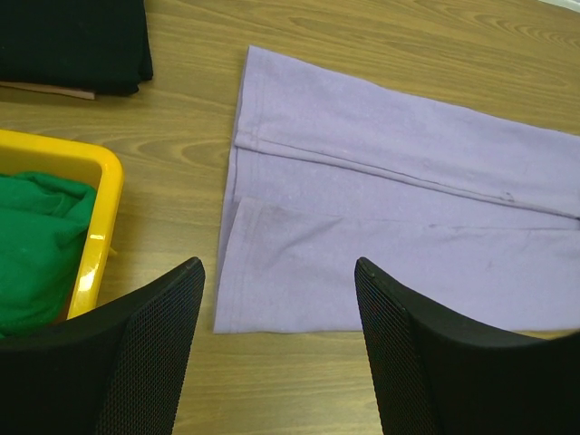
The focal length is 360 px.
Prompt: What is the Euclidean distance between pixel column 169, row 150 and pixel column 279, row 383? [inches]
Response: about 8 inches

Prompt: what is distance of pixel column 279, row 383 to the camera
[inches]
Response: about 11 inches

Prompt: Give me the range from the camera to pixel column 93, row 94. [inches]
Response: about 11 inches

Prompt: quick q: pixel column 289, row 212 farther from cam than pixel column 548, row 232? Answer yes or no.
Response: no

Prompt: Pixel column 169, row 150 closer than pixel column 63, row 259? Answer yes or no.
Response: no

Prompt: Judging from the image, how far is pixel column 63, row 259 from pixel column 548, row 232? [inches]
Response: about 18 inches

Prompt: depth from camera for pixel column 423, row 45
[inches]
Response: about 17 inches

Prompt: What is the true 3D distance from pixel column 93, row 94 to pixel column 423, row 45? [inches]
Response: about 14 inches

